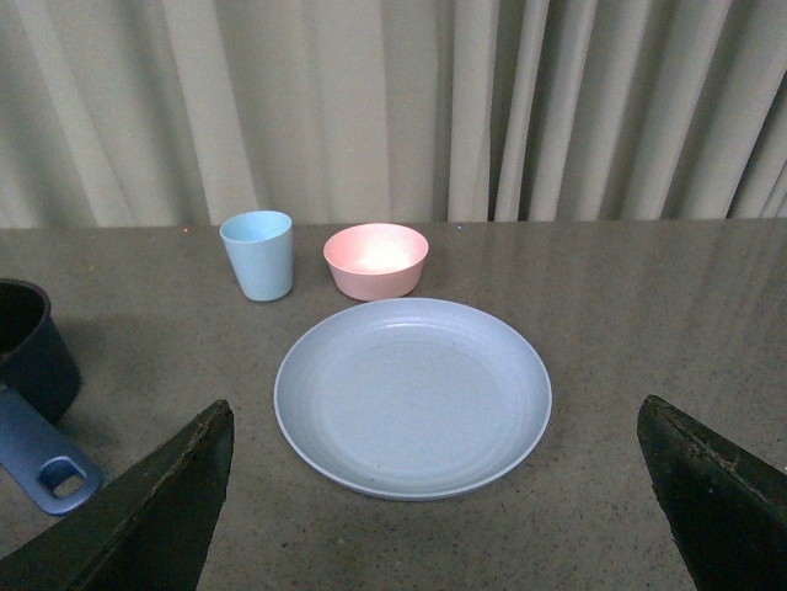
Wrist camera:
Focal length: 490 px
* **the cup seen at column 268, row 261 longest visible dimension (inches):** 4.0
